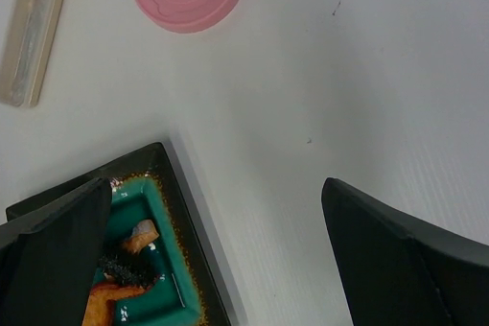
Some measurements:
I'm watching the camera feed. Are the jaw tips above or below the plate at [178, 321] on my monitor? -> Above
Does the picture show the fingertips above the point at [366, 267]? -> Yes
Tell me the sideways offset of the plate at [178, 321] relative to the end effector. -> Left: 3.8 centimeters
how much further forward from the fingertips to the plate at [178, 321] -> Approx. 1.7 centimeters
